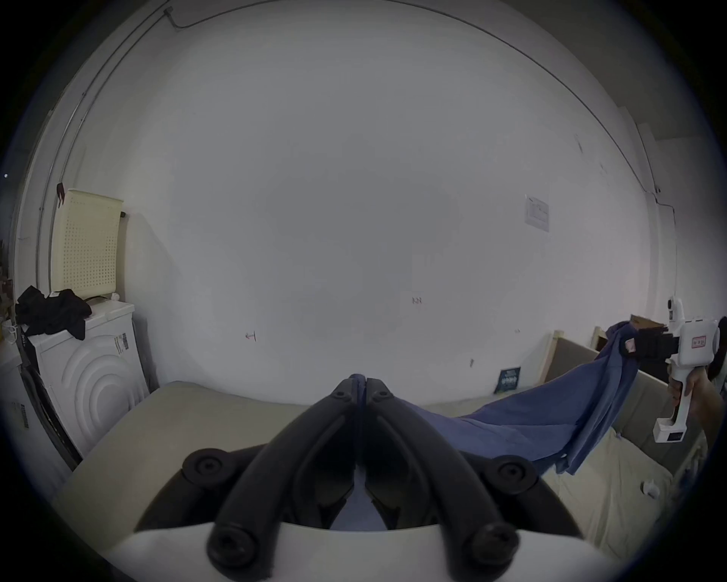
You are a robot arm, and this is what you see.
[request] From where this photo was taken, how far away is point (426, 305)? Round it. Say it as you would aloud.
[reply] eighty-three centimetres
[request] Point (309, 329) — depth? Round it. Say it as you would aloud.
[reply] seventy-nine centimetres
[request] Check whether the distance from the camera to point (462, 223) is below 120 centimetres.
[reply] yes
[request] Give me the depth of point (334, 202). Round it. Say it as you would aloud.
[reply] seventy-three centimetres
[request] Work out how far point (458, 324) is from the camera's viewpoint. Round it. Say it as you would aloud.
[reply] eighty-six centimetres
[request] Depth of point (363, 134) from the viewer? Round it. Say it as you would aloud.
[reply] seventy centimetres
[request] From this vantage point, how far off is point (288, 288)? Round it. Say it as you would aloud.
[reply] seventy-six centimetres
